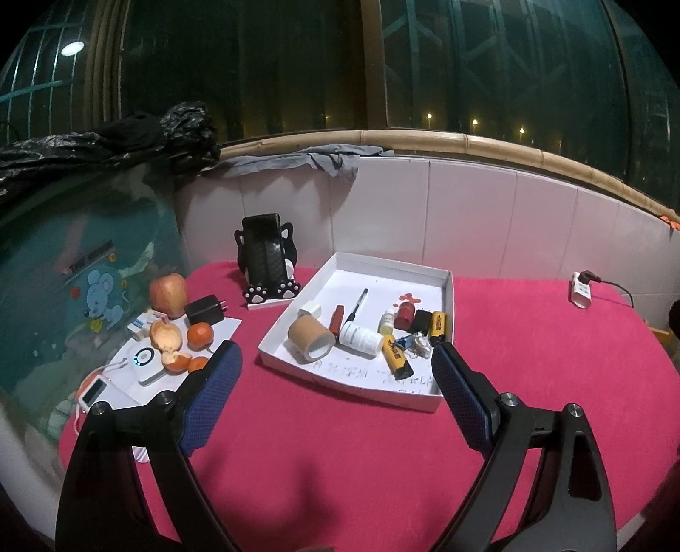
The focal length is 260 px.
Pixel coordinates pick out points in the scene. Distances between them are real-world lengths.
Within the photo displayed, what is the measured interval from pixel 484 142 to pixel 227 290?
2.067 feet

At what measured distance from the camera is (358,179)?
0.487 meters

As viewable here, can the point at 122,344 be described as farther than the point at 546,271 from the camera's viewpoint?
No

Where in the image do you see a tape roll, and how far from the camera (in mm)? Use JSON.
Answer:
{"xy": [310, 338], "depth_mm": 343}

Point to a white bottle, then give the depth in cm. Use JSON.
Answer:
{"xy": [360, 338], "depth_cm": 36.3}

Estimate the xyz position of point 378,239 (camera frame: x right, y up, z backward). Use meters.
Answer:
(0.089, 0.081, -0.542)

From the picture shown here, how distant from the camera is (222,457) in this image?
0.756ft

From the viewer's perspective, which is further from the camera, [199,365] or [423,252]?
[423,252]

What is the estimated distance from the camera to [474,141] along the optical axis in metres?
0.430

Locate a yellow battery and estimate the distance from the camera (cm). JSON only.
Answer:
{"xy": [398, 357], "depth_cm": 35.0}

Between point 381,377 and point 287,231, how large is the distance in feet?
1.077

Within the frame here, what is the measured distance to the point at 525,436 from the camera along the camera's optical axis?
0.164 ft

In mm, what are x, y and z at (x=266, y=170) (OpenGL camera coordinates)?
(-144, 223, -498)

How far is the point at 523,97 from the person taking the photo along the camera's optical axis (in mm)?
472

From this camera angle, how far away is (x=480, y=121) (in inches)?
21.30

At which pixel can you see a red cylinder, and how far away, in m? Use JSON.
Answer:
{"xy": [405, 316], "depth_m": 0.405}

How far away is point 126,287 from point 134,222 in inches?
4.96

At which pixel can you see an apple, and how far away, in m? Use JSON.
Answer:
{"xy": [169, 295], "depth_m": 0.411}

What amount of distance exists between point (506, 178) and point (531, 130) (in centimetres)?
32.9

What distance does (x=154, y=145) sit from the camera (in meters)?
0.340

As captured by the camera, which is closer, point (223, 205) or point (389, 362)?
point (389, 362)

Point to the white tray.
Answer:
[368, 381]

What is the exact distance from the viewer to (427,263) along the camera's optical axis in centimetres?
55.3
